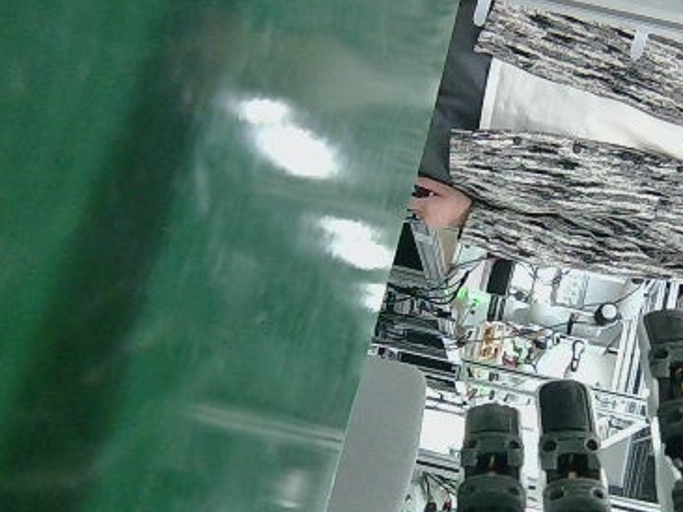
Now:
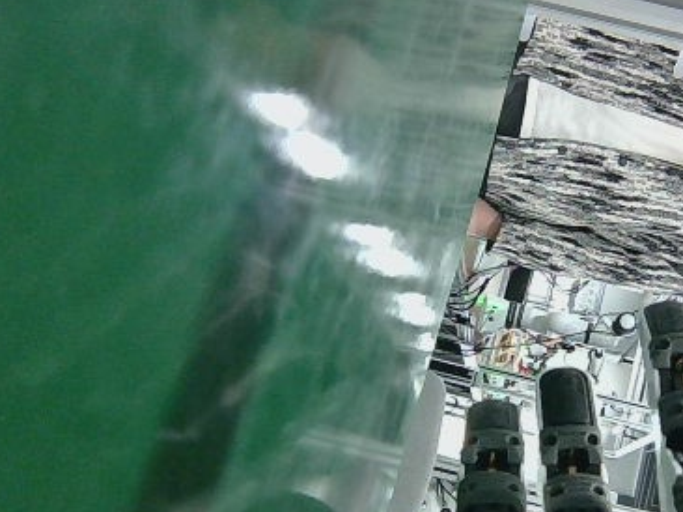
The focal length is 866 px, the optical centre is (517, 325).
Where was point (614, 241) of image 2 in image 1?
[581, 225]
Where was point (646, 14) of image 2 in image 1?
out of view
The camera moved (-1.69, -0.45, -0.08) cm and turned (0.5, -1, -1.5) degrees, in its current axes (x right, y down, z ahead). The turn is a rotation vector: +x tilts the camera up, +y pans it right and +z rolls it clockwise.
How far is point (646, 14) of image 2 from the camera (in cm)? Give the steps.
Same point in image 1: out of view, so can't triangulate
Depth: about 53.6 cm
